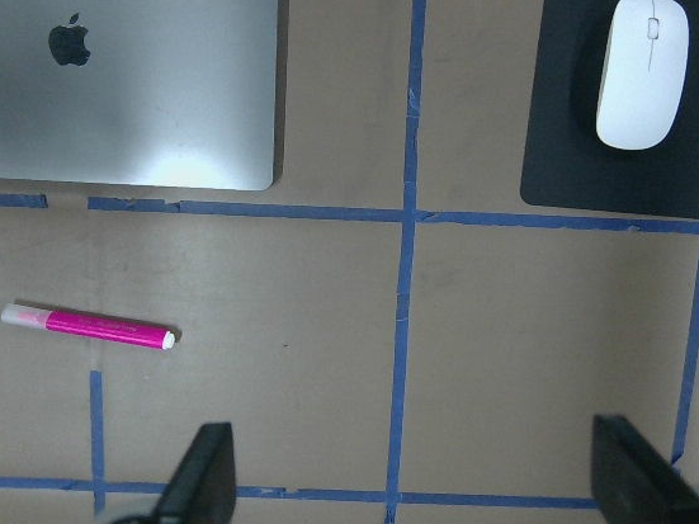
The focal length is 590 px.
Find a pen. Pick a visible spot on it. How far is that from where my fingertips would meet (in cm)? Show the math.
Where the fingertips would meet: at (408, 432), depth ~ 16.0 cm
Pen: at (88, 325), depth ~ 46.7 cm
Ahead = object depth - fingertip depth = 46.7 - 16.0 = 30.7 cm
Right of the fingertips ~ -23.1 cm
Down from the fingertips ~ 2.6 cm
Straight-line distance = sqrt(ahead**2 + right**2 + down**2) = sqrt(30.7**2 + (-23.1)**2 + 2.6**2) = 38.5 cm
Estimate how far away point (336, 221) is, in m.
0.462
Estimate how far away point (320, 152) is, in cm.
45.3
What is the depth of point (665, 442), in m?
0.494
